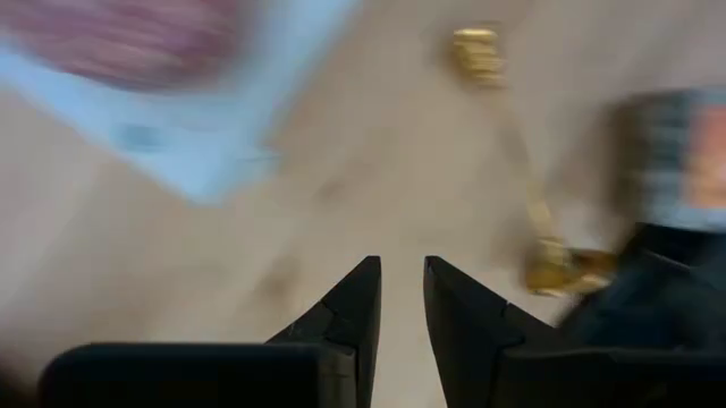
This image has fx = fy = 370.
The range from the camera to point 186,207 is 282mm.
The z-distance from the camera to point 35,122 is 262mm.
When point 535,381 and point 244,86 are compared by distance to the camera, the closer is point 535,381.
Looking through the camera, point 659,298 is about 304mm away.
